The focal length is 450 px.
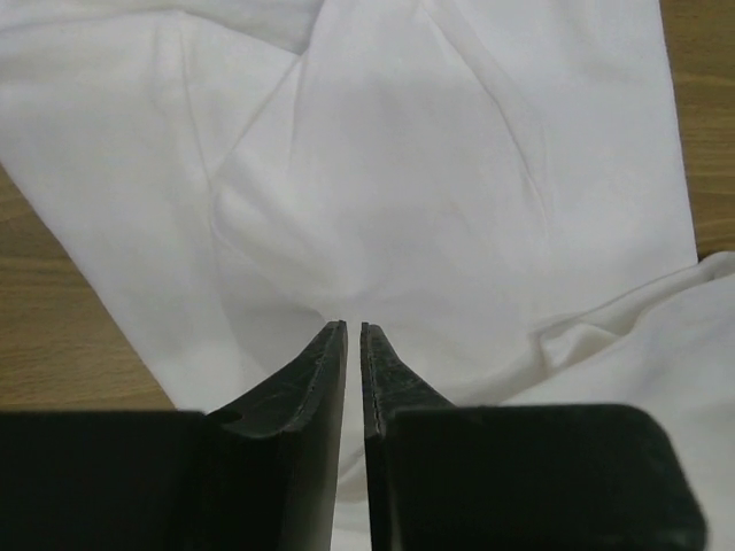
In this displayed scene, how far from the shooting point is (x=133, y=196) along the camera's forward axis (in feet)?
0.510

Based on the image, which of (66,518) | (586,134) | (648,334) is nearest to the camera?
(66,518)

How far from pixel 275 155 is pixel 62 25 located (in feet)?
0.244

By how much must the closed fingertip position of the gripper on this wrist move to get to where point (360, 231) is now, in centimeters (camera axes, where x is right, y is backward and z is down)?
(0.2, -2.3, -3.6)

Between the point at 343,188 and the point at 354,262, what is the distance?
1.12 inches

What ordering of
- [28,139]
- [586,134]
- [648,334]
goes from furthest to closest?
1. [648,334]
2. [586,134]
3. [28,139]

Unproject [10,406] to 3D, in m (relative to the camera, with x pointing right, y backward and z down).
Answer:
(-0.142, -0.176, 0.049)

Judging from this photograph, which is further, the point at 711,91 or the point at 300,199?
the point at 711,91

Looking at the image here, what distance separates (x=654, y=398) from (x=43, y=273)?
0.273m

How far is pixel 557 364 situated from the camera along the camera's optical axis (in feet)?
0.626

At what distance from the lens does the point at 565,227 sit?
0.618 feet

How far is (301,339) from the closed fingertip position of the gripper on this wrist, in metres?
0.037

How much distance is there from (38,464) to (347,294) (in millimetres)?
147

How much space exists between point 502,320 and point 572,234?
47 mm

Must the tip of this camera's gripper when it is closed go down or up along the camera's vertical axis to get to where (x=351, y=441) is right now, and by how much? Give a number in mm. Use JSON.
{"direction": "down", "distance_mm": 50}

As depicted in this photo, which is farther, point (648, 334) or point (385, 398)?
point (648, 334)

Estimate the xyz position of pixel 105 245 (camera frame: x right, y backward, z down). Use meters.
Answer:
(-0.095, -0.159, -0.013)

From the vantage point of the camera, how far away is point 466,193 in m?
0.176

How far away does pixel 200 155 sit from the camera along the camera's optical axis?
0.509ft

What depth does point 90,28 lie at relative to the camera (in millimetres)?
140

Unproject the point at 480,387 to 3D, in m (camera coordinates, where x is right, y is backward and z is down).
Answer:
(0.048, -0.195, 0.046)

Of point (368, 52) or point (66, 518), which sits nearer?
point (66, 518)

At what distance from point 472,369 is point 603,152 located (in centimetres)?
10.5

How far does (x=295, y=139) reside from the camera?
0.523 ft

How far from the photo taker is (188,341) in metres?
0.174

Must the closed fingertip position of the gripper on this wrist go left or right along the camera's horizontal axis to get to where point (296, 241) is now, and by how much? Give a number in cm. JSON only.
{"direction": "left", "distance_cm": 2.2}

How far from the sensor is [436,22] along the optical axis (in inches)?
6.21
